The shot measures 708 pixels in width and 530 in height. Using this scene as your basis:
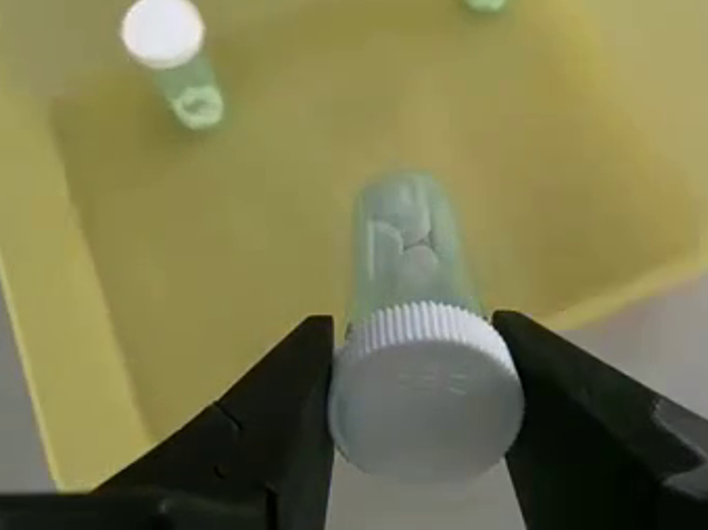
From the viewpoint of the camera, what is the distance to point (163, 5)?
0.223m

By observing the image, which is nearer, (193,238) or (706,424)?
(706,424)

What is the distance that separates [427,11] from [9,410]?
0.750 feet

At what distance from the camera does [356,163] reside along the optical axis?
27.2cm

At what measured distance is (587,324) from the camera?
25.6 centimetres

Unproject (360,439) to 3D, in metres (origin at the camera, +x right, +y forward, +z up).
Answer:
(0.001, 0.090, -0.023)

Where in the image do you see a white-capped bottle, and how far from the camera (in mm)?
[414,347], 84 mm

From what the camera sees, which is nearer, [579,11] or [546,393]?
[546,393]

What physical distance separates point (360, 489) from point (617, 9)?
0.203 metres

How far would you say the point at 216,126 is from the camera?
0.277 m

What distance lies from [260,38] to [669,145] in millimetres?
171

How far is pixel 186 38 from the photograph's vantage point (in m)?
0.224

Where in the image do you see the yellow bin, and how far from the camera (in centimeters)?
(32, 155), 25.4 centimeters

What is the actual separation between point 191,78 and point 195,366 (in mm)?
105

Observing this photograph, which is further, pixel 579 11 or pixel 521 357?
pixel 579 11

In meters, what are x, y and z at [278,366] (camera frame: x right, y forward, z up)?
(-0.009, 0.086, -0.013)

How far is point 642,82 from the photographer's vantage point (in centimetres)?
25.8

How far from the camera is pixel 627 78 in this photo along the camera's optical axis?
0.264 metres

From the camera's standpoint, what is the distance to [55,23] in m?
0.241
